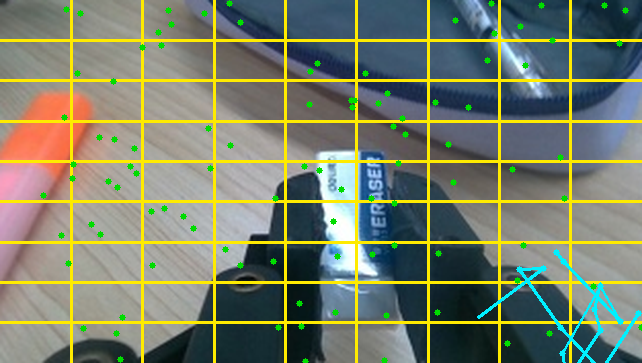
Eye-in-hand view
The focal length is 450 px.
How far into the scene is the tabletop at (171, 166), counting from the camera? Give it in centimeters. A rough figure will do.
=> 18 centimetres.
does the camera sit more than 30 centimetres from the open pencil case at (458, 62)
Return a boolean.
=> False
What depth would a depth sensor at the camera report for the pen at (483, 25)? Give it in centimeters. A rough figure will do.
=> 19 centimetres.
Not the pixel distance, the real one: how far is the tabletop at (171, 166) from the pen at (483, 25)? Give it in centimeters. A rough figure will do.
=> 14 centimetres.
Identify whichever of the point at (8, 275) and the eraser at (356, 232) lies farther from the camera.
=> The point at (8, 275).
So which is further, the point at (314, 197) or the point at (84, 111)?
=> The point at (84, 111).
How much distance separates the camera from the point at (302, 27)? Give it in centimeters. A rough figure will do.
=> 21 centimetres.
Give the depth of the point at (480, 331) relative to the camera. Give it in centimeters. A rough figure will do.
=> 7 centimetres.
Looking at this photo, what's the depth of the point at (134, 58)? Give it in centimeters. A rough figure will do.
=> 23 centimetres.
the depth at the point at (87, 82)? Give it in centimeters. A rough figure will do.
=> 22 centimetres.
